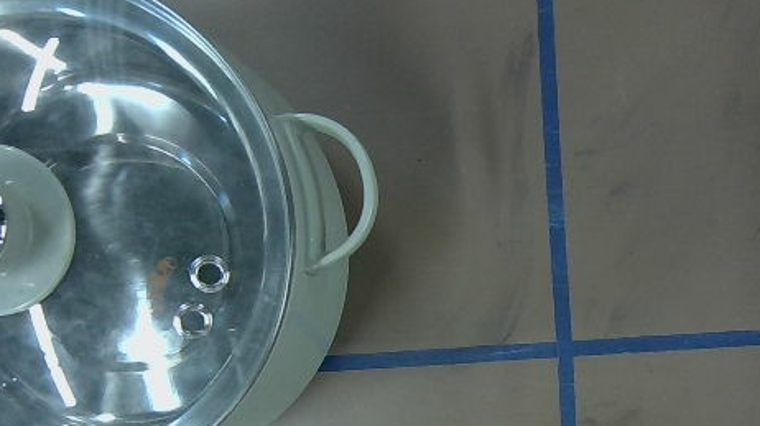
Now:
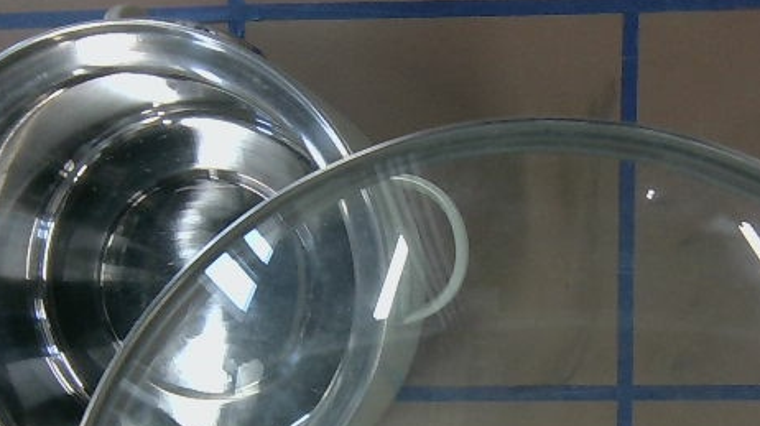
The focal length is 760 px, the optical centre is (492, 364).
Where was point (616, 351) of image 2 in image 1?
[549, 304]
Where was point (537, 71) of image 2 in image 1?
[453, 27]
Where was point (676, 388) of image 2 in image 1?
[614, 340]
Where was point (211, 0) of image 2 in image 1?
out of view
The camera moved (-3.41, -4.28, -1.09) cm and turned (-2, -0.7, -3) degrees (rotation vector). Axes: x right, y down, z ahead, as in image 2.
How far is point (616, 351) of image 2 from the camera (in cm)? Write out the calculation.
Same point in image 1: (549, 304)
Lens distortion: small
Without the rotation = (549, 304) rotated by (2, 0.7, 3) degrees = (562, 280)
Parallax in y = 280 - 351 = -71 px
Pixels from centre = 280 - 364 = -84 px
Depth = (focal length * move down - pixels from centre * move ahead) / parallax = (760 * (-4.28) - (-84) * (-1.09)) / (-71) = (-3252.8 - 91.56) / (-71) = -3344.36 / (-71) = 47.1 cm
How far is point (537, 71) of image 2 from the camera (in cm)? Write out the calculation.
Same point in image 1: (453, 27)
Lens distortion: small
Without the rotation = (453, 27) rotated by (2, 0.7, 3) degrees = (480, -6)
Parallax in y = -6 - 71 = -77 px
Pixels from centre = -6 - 364 = -370 px
Depth = (focal length * move down - pixels from centre * move ahead) / parallax = (760 * (-4.28) - (-370) * (-1.09)) / (-77) = (-3252.8 - 403.3) / (-77) = -3656.1 / (-77) = 47.5 cm
